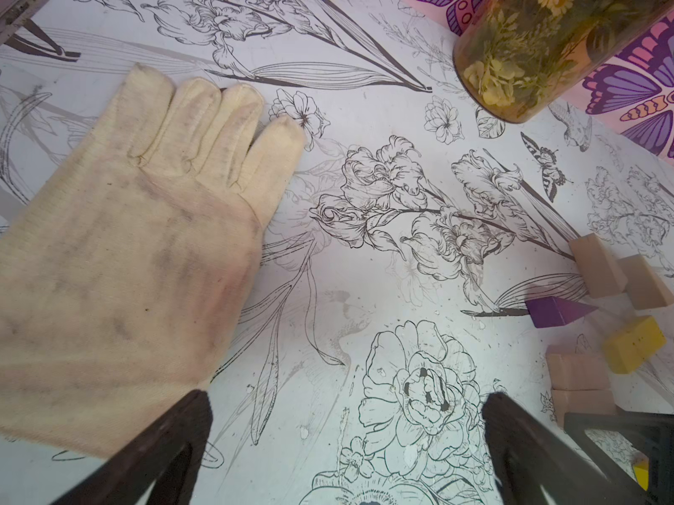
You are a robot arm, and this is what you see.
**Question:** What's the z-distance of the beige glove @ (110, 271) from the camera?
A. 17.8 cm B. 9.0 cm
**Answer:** A. 17.8 cm

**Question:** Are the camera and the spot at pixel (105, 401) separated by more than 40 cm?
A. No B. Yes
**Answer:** A. No

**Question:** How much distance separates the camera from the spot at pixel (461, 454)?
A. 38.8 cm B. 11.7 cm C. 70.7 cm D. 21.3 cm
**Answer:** D. 21.3 cm

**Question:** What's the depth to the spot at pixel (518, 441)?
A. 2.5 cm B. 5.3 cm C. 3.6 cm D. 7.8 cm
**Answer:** D. 7.8 cm

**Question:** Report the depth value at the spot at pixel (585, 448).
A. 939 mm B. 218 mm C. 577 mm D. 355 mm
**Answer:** B. 218 mm

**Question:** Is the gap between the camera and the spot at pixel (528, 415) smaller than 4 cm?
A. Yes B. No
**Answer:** B. No

